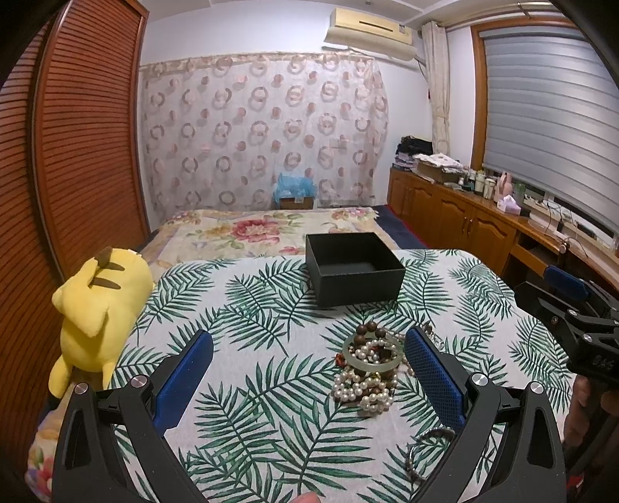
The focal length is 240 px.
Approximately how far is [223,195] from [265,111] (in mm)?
871

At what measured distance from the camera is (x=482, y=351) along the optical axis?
250 mm

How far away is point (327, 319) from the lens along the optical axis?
1.040 ft

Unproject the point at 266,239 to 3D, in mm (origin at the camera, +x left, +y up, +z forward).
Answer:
(212, 118, 1168)

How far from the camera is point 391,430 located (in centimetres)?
17.9

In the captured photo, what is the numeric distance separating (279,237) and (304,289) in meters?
0.86

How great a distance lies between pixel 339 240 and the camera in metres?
0.42

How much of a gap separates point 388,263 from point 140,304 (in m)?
0.63

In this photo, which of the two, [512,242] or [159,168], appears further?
[159,168]

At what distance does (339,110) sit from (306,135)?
0.40 m

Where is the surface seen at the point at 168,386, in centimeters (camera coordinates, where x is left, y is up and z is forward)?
(4.8, -4.2, 6.3)

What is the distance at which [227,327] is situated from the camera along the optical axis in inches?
11.61

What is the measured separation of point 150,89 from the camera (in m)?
1.35

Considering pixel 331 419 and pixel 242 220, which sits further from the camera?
pixel 242 220

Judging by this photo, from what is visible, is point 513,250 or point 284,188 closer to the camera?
point 513,250

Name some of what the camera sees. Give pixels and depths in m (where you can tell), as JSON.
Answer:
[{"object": "pale green bangle", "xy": [371, 358]}, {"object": "floral cover", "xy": [263, 228], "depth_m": 1.275}, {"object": "yellow plush toy", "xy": [97, 310]}, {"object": "separate metal bracelet", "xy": [426, 445]}]

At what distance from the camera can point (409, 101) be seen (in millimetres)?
1858

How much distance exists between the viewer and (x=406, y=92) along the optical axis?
5.922 feet
